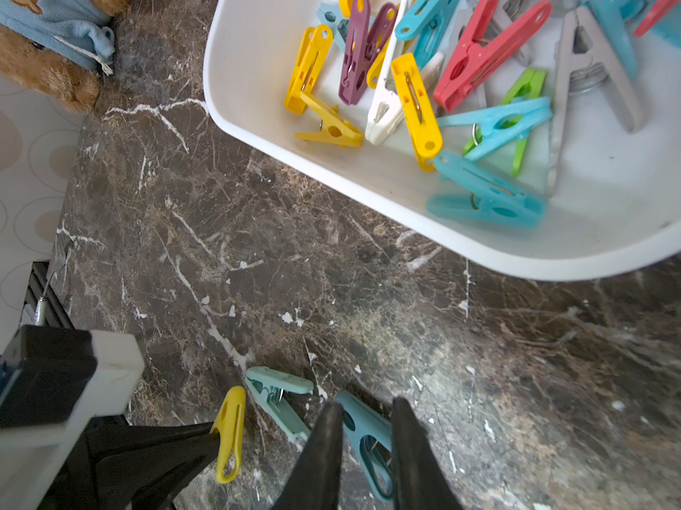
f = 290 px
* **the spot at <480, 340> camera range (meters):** 0.146
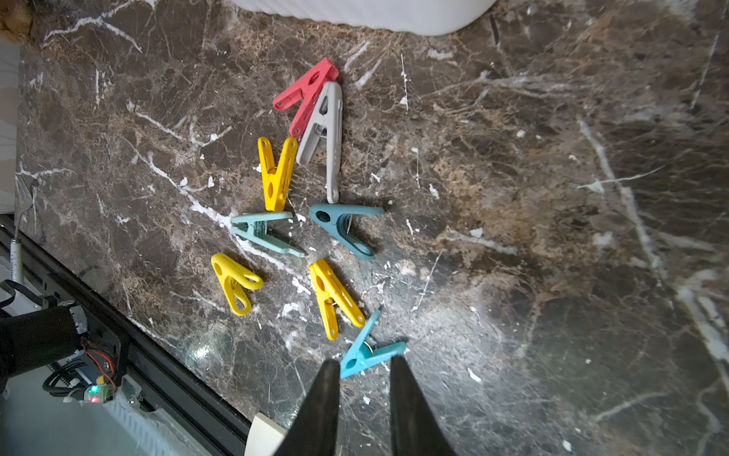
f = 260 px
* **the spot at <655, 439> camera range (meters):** 0.133
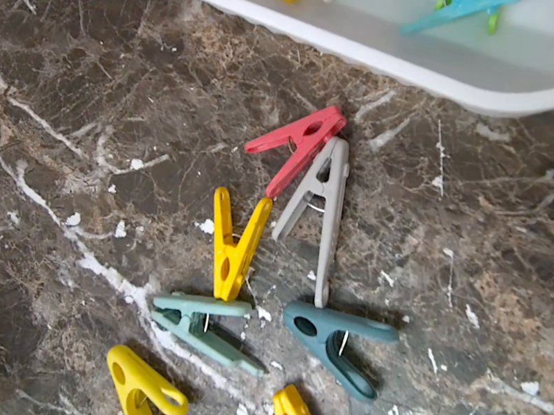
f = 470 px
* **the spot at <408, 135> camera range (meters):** 0.229
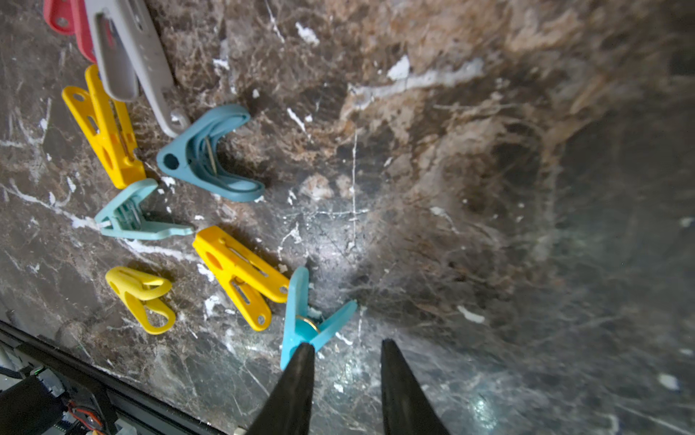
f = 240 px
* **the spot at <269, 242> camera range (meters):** 0.121
